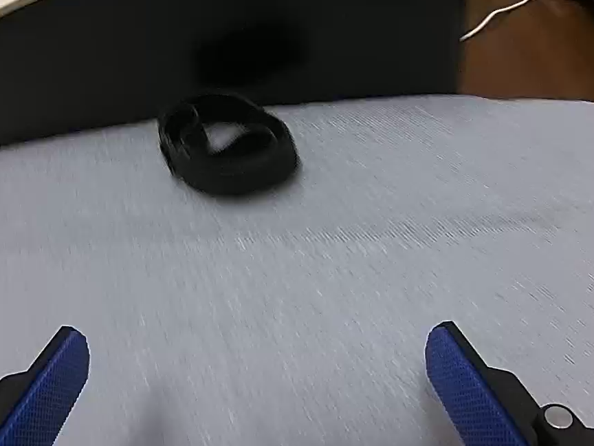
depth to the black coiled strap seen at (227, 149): 181 millimetres.
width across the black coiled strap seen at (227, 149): 57 millimetres.
